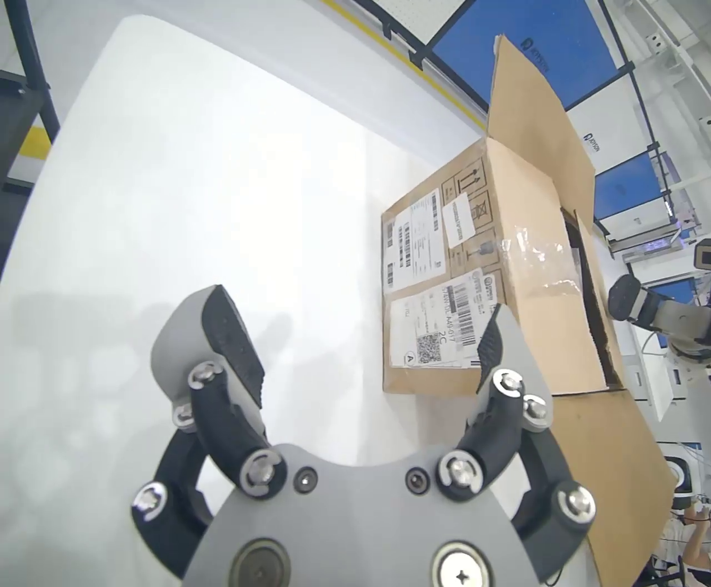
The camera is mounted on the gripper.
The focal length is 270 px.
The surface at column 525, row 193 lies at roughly 0.8 feet from the camera.
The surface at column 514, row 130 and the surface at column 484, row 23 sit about 8.0 feet from each other.
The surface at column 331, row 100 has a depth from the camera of 4.5 feet.
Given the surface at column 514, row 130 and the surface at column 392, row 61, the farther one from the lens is the surface at column 392, row 61.
